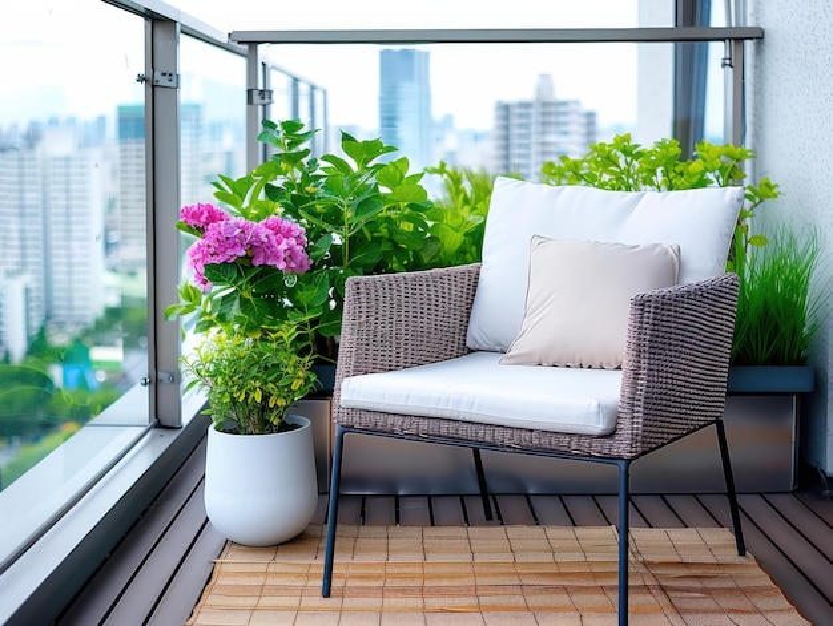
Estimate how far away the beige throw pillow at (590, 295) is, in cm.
234.0
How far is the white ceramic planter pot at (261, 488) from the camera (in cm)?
235.0
